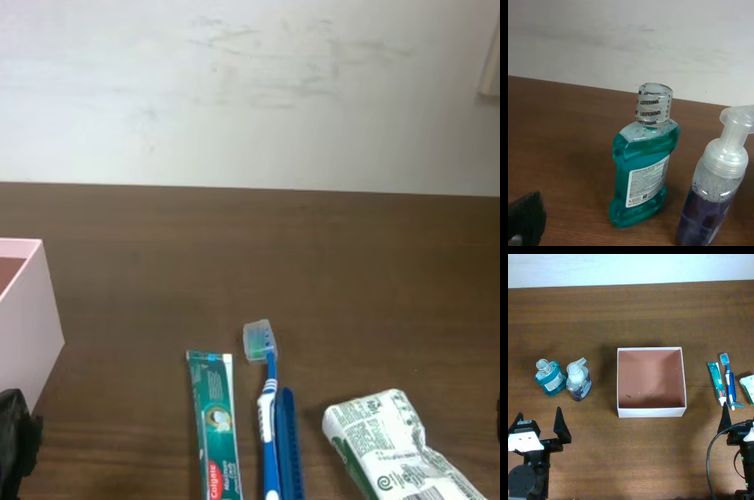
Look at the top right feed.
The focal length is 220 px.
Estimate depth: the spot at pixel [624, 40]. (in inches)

22.2 inches

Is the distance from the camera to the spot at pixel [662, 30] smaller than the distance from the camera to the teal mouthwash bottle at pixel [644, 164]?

Nope

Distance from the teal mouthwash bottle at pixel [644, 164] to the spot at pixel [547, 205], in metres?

0.153 metres

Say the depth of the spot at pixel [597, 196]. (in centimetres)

30.6 centimetres

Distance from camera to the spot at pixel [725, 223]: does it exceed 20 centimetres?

Yep

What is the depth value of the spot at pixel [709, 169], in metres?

0.198 metres

